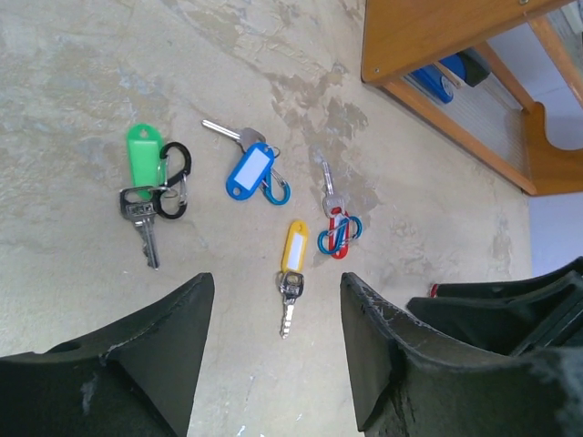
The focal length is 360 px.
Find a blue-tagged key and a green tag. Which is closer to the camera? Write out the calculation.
Blue-tagged key: pixel (256, 163), depth ~ 26.7 cm
Green tag: pixel (144, 140), depth ~ 22.3 cm
Depths: 22.3 < 26.7
Closer: green tag
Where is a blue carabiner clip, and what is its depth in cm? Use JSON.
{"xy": [266, 184], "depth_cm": 27.8}
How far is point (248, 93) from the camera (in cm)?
28.1
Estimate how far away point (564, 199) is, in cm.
67.5
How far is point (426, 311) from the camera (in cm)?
28.3
